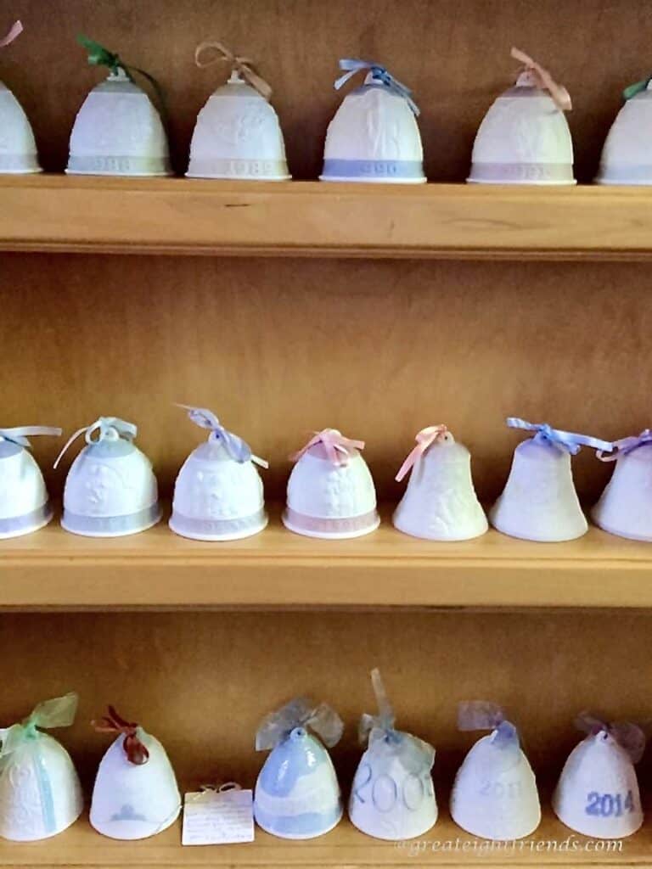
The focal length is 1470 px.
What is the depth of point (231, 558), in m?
1.048
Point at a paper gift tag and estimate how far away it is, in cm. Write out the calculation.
Location: (218, 817)
Endpoints: (183, 823), (253, 811)
Size in the image = √((253 - 183)² + (823 - 811)²) = 71 px
Actual size ≈ 5.6 cm
Depth = focal length · actual size / size in the image = 1470 · 5.6 / 71 = 115.9 cm
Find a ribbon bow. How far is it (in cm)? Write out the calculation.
Location: (559, 436)
Endpoints: (507, 422), (610, 450)
Size in the image = √((610 - 507)² + (450 - 422)²) = 107 px
Actual size ≈ 7.9 cm
Depth = focal length · actual size / size in the image = 1470 · 7.9 / 107 = 108.5 cm
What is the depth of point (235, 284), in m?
1.112
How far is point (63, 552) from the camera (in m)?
1.045
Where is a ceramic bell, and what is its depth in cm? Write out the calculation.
Location: (392, 777)
Endpoints: (376, 670), (399, 840)
Size in the image = √((399 - 376)² + (840 - 670)²) = 172 px
Actual size ≈ 13.5 cm
Depth = focal length · actual size / size in the image = 1470 · 13.5 / 172 = 115.4 cm
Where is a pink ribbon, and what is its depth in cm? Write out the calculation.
Location: (331, 445)
Endpoints: (290, 456), (363, 445)
Size in the image = √((363 - 290)² + (456 - 445)²) = 74 px
Actual size ≈ 5.4 cm
Depth = focal length · actual size / size in the image = 1470 · 5.4 / 74 = 107.3 cm
